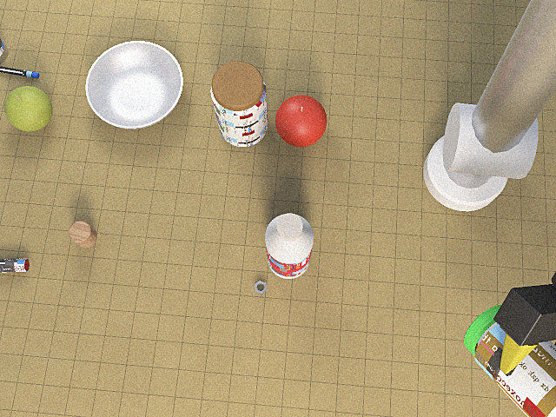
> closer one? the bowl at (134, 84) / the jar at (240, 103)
The jar.
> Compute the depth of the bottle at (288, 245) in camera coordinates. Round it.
73 centimetres.
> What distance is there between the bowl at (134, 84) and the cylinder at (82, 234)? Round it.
25 centimetres.
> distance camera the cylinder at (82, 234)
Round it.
85 centimetres.
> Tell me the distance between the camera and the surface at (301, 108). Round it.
85 centimetres.
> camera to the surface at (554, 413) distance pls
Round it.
52 centimetres.
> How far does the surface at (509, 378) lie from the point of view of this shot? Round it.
55 centimetres.
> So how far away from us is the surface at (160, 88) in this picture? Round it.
95 centimetres.
